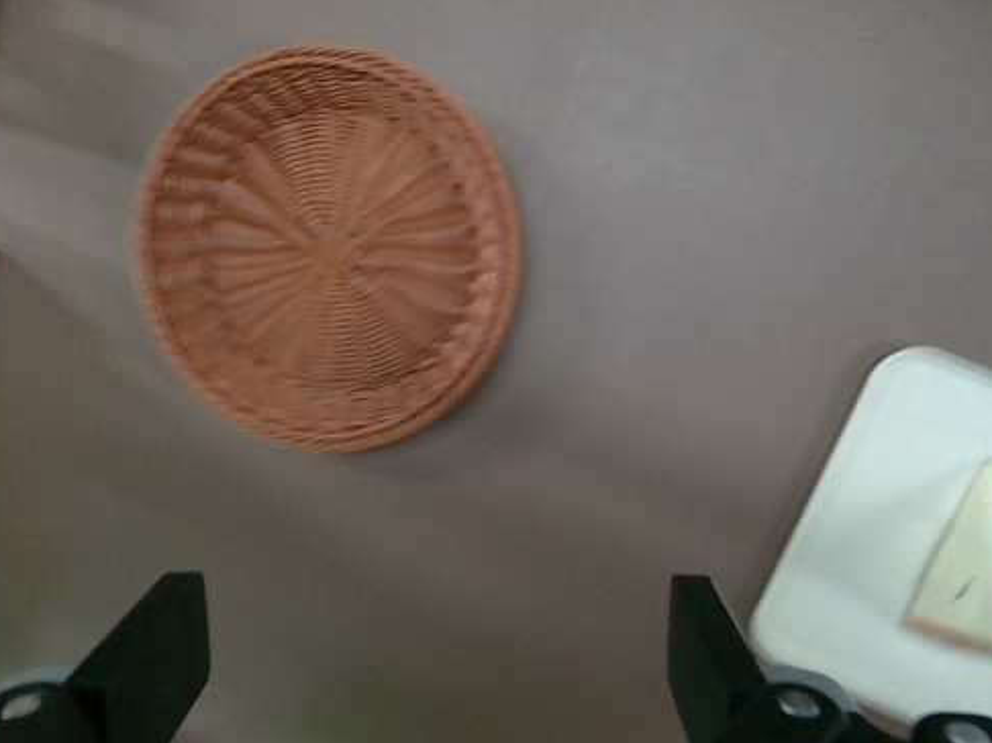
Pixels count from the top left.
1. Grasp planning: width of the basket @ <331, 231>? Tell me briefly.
The physical width of the basket @ <331, 231> comes out to 28.6 centimetres.
